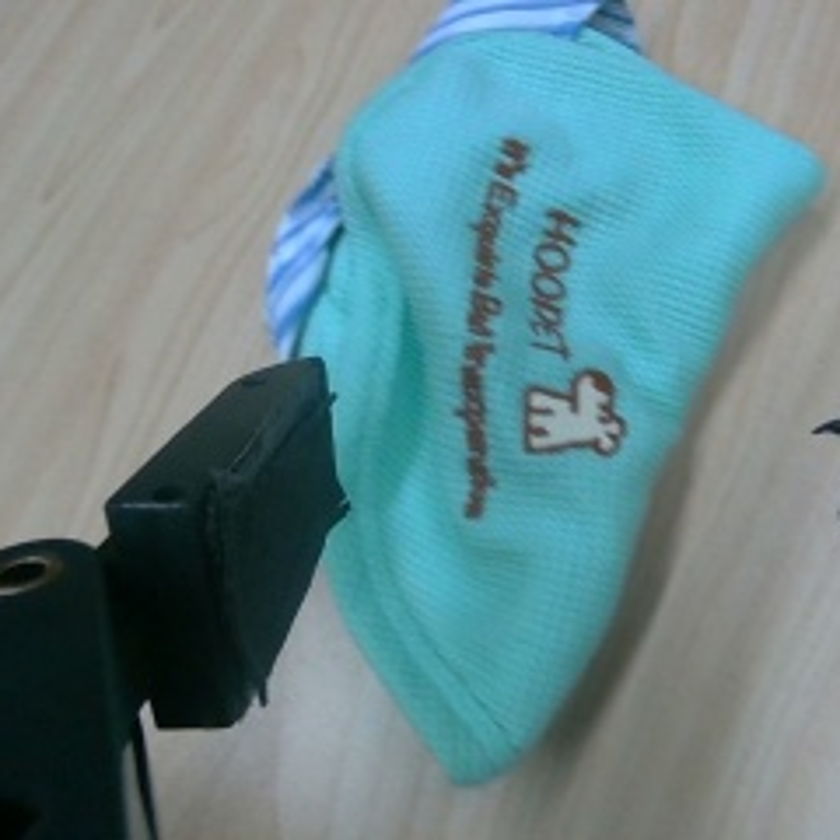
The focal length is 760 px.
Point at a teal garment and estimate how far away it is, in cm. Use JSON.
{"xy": [530, 351], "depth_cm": 17.5}
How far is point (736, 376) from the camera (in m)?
0.197
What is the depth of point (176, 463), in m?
0.078
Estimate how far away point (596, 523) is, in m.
0.167
